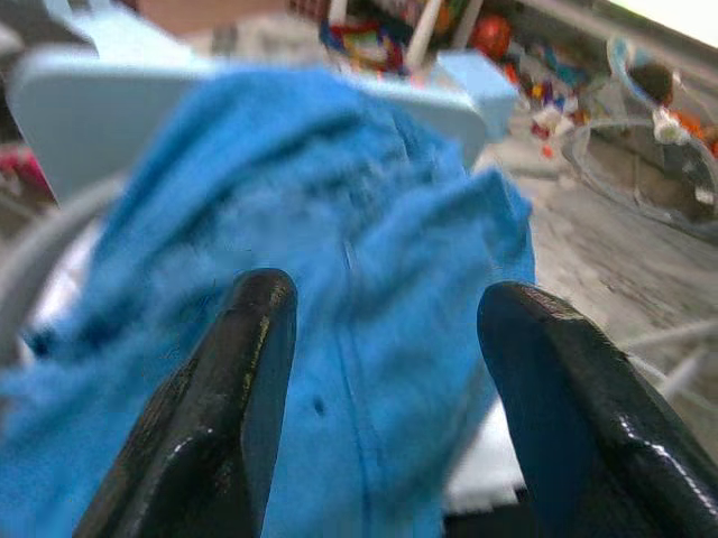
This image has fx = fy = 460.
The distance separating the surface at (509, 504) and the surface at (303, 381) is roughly 12.5 cm.
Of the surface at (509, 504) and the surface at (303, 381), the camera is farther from the surface at (509, 504).
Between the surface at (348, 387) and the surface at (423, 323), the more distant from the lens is the surface at (423, 323).
